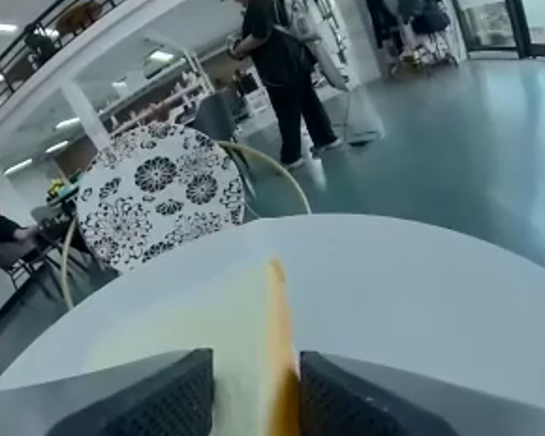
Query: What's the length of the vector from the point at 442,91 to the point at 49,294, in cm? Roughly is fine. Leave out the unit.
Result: 419
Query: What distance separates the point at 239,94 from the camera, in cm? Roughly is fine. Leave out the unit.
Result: 495
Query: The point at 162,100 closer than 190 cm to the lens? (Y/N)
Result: N
